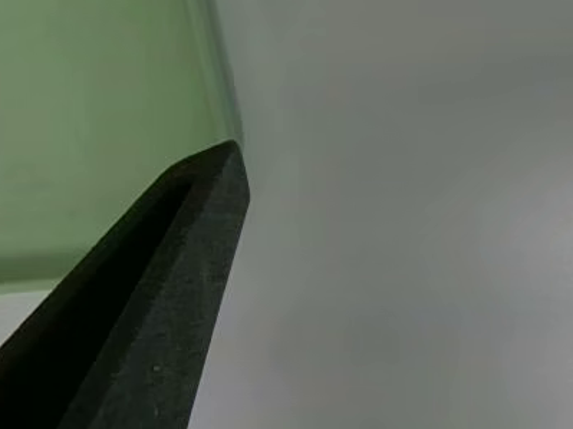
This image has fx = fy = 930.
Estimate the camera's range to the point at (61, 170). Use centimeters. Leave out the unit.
26.6

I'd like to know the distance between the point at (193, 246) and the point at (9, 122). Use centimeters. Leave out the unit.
17.4

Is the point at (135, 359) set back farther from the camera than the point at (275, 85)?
no

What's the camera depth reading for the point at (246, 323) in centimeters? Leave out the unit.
26.0

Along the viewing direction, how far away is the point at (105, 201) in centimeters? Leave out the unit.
26.3

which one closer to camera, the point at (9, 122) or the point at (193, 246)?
point at (193, 246)

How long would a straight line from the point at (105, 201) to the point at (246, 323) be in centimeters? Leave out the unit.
4.9

